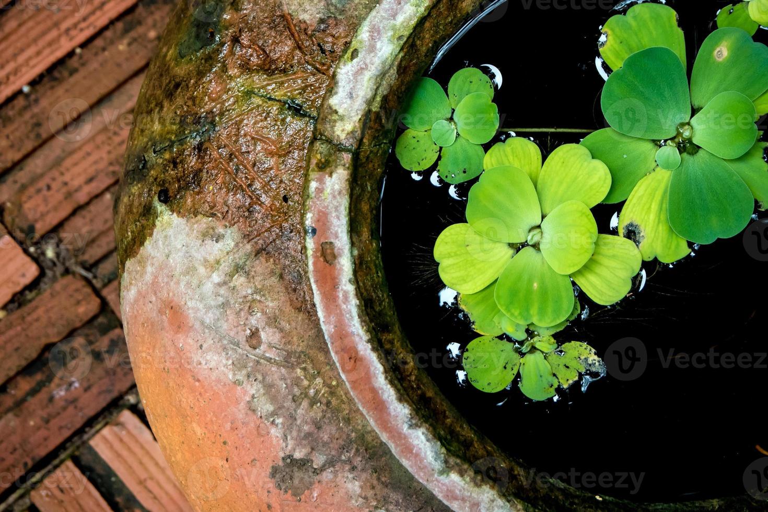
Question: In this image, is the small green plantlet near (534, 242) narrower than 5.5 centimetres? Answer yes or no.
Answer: No.

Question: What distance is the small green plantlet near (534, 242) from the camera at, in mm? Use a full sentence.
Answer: From the lens, the small green plantlet near (534, 242) is about 459 millimetres away.

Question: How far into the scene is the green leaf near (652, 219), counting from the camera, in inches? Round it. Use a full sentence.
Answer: From where the picture was taken, the green leaf near (652, 219) is about 18 inches away.

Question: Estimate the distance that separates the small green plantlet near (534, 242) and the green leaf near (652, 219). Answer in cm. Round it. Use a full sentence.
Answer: In the real scene, the small green plantlet near (534, 242) and the green leaf near (652, 219) are separated by 7 centimetres, point to point.

